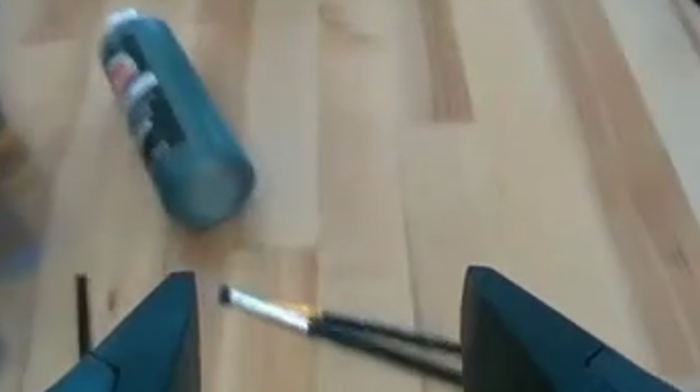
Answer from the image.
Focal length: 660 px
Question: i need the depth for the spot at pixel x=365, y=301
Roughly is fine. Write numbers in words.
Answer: Twelve inches

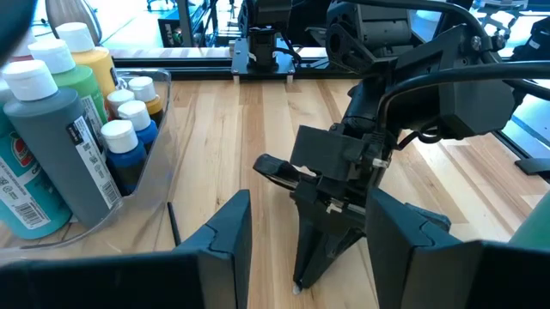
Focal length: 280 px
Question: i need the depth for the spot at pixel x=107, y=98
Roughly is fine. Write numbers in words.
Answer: Eleven inches

